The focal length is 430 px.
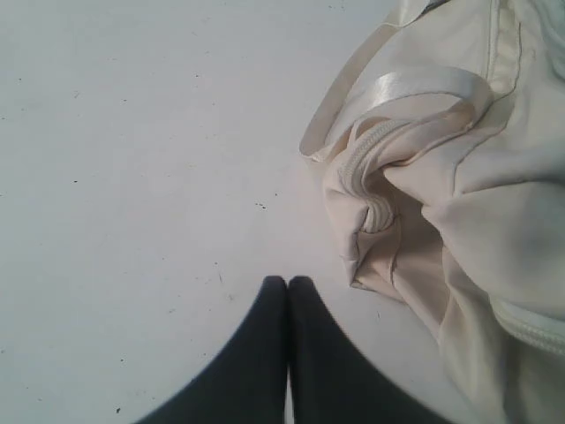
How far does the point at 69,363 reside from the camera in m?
0.22

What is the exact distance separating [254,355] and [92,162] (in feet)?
0.99

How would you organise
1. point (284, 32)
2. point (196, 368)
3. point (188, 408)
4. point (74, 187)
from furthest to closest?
1. point (284, 32)
2. point (74, 187)
3. point (196, 368)
4. point (188, 408)

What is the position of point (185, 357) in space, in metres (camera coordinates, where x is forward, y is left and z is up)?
(0.220, 0.048, -0.083)

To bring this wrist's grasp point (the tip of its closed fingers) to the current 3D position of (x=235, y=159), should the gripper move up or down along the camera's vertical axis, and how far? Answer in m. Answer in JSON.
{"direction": "up", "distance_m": 0.057}

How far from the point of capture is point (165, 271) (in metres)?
0.26

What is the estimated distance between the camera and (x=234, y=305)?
0.788ft

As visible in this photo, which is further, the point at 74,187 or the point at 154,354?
the point at 74,187

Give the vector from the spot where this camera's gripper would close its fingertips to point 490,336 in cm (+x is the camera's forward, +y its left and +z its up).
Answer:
(6.2, -8.5, -2.8)

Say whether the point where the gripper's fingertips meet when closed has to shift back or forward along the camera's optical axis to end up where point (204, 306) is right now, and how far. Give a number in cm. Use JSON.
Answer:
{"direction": "forward", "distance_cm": 12.1}

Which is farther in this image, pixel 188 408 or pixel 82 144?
pixel 82 144

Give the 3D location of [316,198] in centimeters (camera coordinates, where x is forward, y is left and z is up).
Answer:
(30.2, -2.5, -0.4)

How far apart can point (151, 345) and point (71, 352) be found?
0.04 meters

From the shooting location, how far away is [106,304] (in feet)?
0.80

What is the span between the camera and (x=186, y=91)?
0.41 m

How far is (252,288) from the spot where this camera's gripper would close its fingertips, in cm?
13.1

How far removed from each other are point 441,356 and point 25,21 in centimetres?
58.6

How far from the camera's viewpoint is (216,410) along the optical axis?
6.1cm

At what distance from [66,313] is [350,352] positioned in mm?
212

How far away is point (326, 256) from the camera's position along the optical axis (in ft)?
0.87

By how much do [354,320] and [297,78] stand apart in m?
0.25

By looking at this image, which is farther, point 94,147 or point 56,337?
point 94,147

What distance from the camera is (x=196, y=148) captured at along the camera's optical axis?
34.4 centimetres

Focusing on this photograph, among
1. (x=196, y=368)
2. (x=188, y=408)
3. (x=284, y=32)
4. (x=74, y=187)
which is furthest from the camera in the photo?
(x=284, y=32)

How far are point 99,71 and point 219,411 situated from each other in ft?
1.47

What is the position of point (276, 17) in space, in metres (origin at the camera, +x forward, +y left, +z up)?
(0.500, 0.005, 0.200)

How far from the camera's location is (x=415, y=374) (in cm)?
21.1
